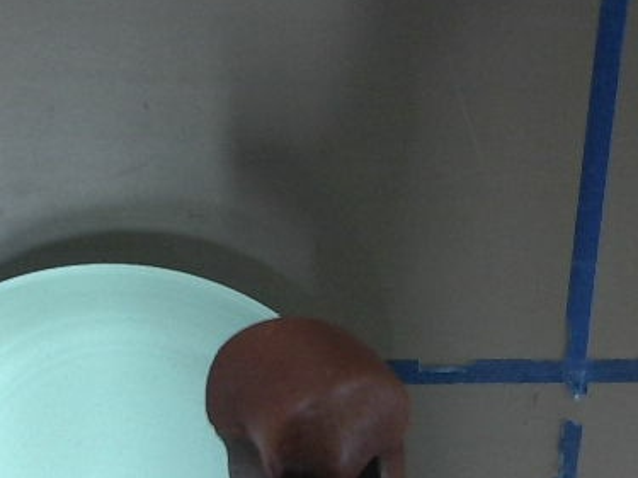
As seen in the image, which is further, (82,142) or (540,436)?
(540,436)

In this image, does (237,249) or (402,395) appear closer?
(402,395)

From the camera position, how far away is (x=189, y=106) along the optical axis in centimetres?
27.5

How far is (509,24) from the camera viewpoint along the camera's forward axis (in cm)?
28.2

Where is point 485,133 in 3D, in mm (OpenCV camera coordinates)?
(60, -38, 291)

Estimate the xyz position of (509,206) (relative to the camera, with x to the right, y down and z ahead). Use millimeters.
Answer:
(70, -12, 299)

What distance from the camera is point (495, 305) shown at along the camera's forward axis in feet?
1.01

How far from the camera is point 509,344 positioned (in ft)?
1.03

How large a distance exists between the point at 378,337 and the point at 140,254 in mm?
96

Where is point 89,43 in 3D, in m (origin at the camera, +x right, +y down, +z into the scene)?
(-0.079, -0.067, 0.266)

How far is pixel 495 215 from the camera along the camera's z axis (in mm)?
299

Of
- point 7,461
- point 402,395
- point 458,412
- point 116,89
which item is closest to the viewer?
point 402,395

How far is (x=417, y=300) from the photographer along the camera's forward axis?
0.30 m

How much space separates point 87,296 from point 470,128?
0.15 meters

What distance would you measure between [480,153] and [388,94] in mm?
41

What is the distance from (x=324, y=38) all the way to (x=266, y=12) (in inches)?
0.87

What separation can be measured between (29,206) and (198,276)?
2.59 inches

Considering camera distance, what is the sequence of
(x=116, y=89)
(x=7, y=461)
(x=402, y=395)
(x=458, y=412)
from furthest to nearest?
(x=458, y=412), (x=7, y=461), (x=116, y=89), (x=402, y=395)

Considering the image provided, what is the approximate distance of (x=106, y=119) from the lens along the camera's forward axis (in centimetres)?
27.3

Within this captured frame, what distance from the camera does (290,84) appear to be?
278 millimetres

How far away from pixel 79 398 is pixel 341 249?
0.11 metres

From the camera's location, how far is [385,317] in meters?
0.30

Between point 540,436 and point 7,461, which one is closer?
point 7,461
